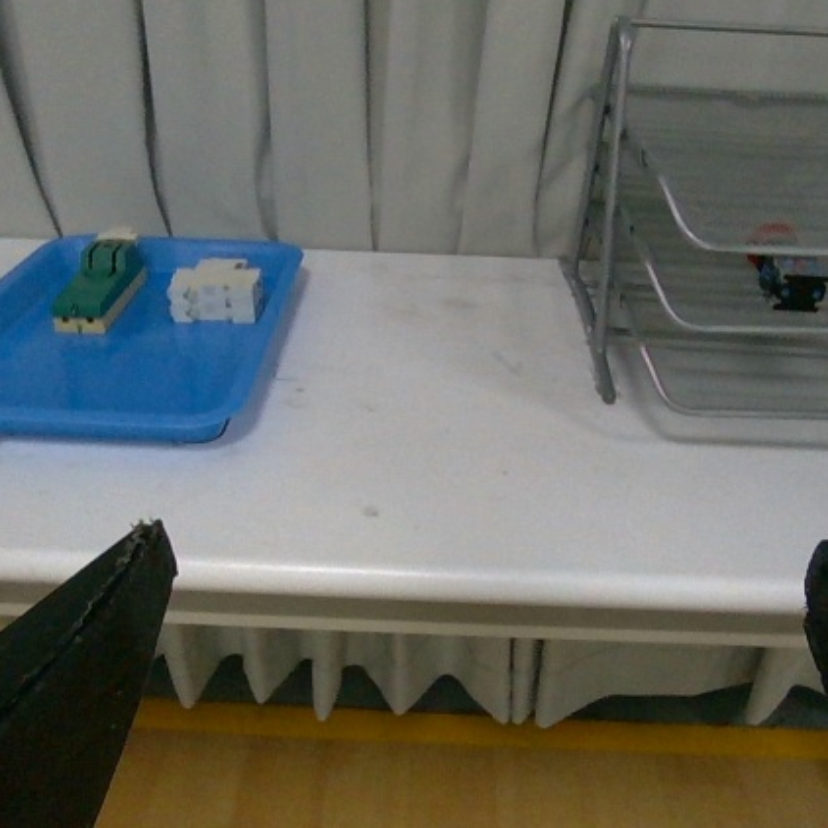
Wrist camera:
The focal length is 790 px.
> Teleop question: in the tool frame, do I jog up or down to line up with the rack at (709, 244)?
down
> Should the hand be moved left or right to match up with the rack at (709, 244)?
right
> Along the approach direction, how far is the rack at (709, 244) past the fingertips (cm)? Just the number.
36.9
